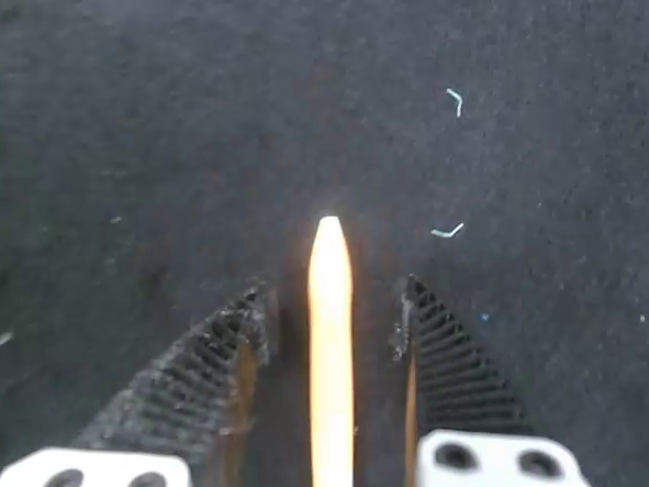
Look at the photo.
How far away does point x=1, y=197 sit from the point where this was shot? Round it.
Approximately 12 cm.
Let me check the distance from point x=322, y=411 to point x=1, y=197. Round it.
Approximately 10 cm.
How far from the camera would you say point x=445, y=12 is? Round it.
Approximately 13 cm.
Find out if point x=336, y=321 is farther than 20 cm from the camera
No.
